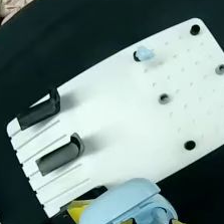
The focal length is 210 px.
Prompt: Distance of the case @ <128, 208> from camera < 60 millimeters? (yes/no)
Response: no

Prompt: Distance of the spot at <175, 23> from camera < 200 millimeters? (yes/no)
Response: no

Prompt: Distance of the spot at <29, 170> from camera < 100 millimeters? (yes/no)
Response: no

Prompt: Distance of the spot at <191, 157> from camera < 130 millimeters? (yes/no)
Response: no

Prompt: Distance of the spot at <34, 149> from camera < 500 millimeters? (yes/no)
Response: yes

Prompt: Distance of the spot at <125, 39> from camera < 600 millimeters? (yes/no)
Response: yes

